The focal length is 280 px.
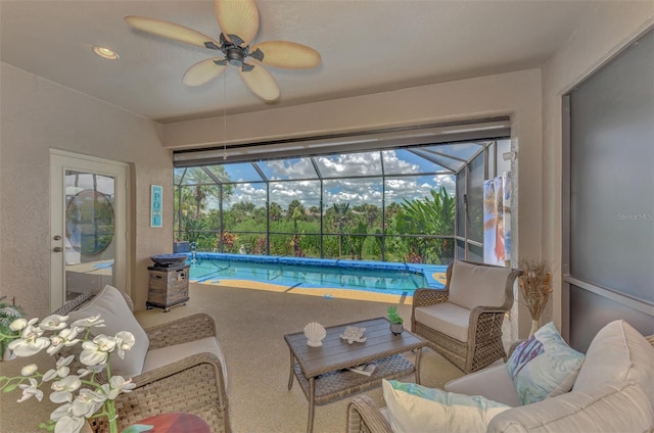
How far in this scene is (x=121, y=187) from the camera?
13.0ft

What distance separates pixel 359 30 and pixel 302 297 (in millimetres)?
3807

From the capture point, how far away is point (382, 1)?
74.4 inches

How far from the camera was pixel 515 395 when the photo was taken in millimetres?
1357

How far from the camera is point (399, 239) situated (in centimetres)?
733

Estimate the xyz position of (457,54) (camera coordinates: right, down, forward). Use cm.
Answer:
(118, -147, 254)

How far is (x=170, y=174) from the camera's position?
15.0 ft

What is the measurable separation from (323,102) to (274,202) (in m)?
5.10

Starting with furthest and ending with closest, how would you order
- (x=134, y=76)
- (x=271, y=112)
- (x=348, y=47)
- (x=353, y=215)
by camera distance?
(x=353, y=215) > (x=271, y=112) > (x=134, y=76) > (x=348, y=47)

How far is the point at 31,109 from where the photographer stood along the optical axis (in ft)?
9.48

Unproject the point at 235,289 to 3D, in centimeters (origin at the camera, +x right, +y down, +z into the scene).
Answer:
(-170, 136, 521)

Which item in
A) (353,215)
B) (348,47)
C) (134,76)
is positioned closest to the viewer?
(348,47)

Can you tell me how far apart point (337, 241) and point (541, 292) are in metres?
5.58

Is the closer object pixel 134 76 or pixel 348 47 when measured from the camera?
pixel 348 47

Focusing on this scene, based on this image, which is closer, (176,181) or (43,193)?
(43,193)

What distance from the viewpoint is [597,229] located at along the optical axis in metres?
2.06

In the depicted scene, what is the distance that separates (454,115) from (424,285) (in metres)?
3.76

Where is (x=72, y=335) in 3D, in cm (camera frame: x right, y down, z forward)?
(-65, 30, 71)

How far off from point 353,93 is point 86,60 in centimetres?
266

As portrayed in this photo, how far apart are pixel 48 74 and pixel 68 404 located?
12.1 ft

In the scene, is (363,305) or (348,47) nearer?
(348,47)

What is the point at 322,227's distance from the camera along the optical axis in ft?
26.2

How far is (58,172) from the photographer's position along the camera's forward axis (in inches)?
126
